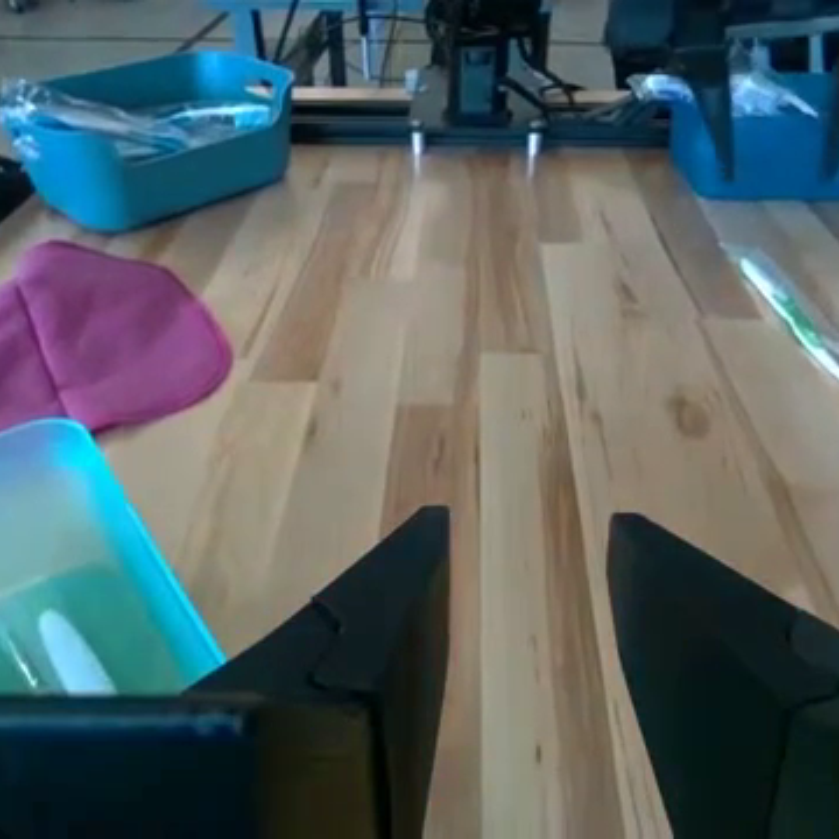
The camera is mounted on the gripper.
how far is the magenta cloth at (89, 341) off the gripper centerline, left or right (cm)?
=> 22.5 centimetres left
How far does the hand have to reach forward to get level with the magenta cloth (cm)?
=> 32.2 centimetres
